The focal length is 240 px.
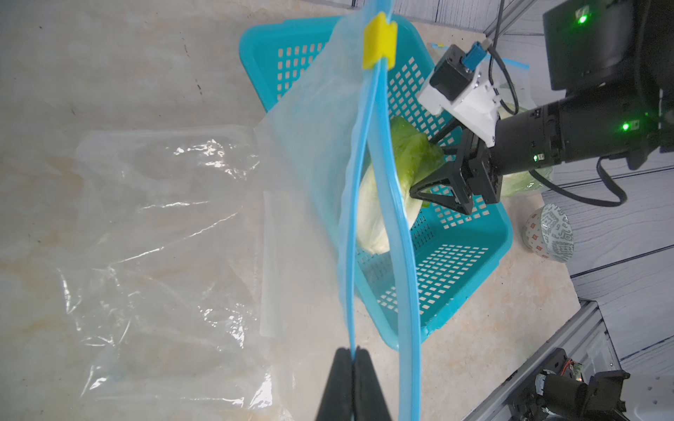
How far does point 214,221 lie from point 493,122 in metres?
0.314

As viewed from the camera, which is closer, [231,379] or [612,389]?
[231,379]

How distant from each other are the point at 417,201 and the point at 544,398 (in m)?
0.440

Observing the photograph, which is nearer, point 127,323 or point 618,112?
point 618,112

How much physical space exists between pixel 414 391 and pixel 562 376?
541mm

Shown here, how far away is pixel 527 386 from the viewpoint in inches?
17.07

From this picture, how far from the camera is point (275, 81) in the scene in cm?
28.4

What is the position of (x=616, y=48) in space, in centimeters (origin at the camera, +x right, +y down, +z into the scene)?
(18.3, -11.1, 15.9)

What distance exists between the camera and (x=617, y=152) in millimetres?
188

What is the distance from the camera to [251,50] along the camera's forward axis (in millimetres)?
228

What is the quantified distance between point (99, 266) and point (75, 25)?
25.0 cm

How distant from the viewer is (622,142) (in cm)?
18.2

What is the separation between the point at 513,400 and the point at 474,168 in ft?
1.388

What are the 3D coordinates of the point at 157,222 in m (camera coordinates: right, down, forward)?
(-0.204, 0.000, 0.255)

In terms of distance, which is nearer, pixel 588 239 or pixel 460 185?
pixel 460 185

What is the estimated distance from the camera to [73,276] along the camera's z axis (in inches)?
8.67

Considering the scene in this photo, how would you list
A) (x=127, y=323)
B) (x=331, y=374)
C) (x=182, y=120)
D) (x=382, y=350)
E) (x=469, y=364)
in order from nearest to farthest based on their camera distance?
(x=331, y=374)
(x=127, y=323)
(x=182, y=120)
(x=382, y=350)
(x=469, y=364)

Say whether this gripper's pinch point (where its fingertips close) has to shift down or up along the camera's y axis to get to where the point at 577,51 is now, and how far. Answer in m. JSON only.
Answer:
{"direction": "up", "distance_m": 0.166}

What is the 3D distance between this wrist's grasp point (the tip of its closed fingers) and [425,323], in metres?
0.193

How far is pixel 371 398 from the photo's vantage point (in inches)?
2.65

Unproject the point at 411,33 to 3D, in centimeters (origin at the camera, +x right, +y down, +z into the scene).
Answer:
(9.1, -24.4, 32.3)

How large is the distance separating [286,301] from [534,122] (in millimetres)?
312

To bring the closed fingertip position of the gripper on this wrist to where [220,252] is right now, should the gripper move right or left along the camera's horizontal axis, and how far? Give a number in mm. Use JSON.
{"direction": "left", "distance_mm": 146}

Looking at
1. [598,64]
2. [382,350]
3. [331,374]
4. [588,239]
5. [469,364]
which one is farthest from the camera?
[588,239]

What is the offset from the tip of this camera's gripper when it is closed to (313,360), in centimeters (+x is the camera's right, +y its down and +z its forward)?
(-4.0, 11.1, 20.0)

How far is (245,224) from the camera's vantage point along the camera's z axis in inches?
11.48

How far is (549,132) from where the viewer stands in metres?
0.205
